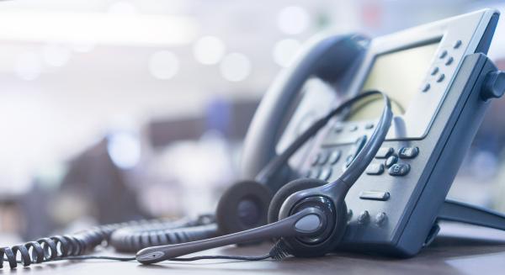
Query: If I'm looking through this camera, how far away is the black telephone handset at (x=290, y=86), in m?
Result: 0.889 meters
Query: Distance of the surface at (x=422, y=35) from the lens, in m?
Result: 0.751 meters
Query: Distance of the headset microphone at (x=271, y=230) from the lens, in m?
Result: 0.624 meters
Query: Quick one: depth of the headset earpiece at (x=310, y=202), in m?
Result: 0.629 meters
